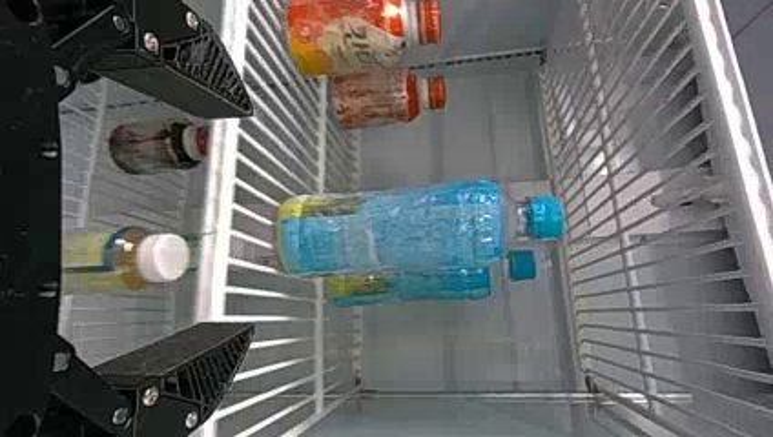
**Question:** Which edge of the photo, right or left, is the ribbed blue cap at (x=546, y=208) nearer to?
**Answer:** right

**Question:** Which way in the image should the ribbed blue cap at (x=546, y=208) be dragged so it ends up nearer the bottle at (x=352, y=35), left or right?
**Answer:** left

